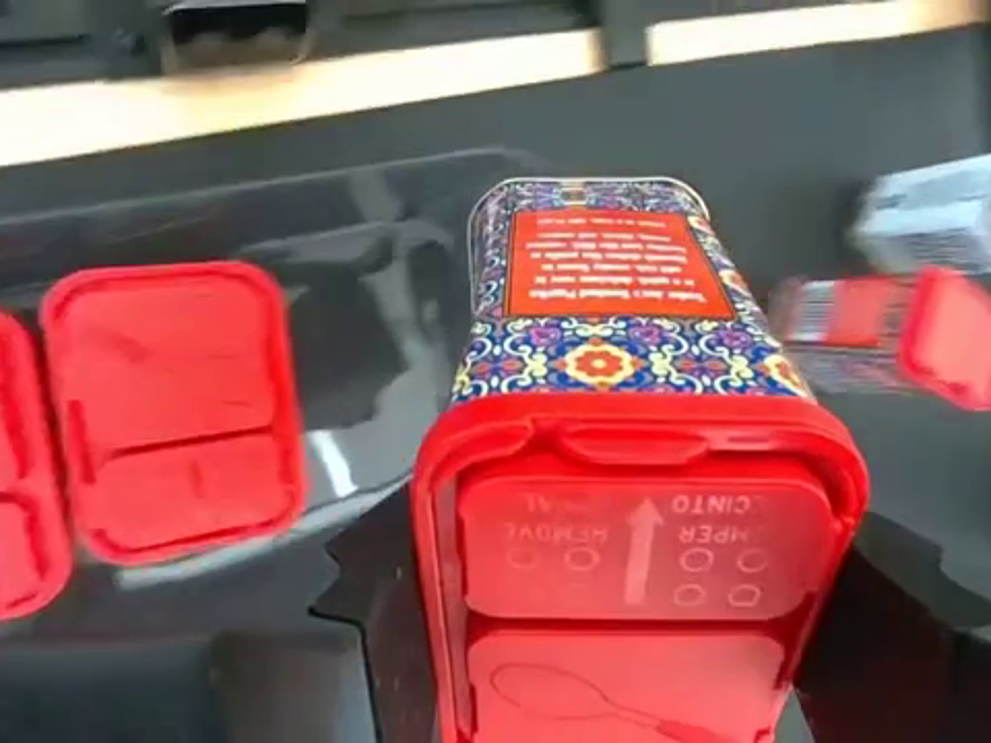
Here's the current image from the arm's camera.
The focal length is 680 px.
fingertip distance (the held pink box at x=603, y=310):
38 mm.
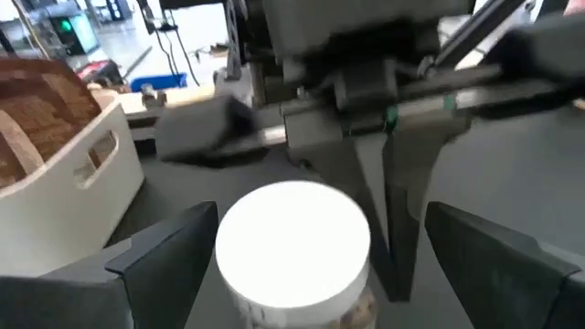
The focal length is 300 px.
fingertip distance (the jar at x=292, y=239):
26 mm.
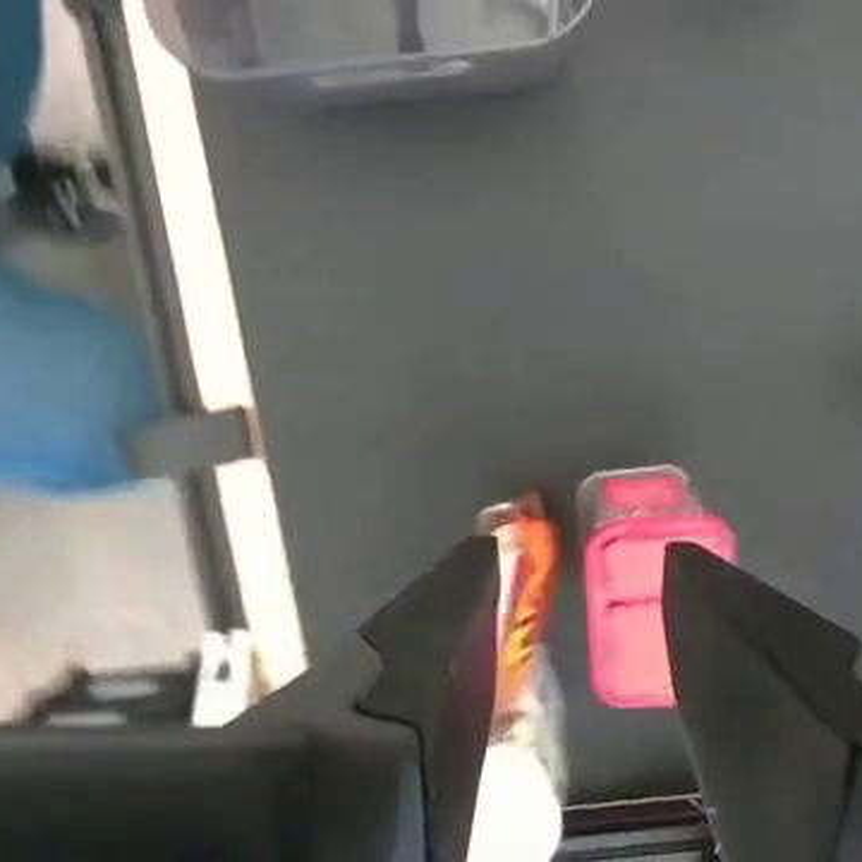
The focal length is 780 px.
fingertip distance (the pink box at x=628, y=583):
157 mm.
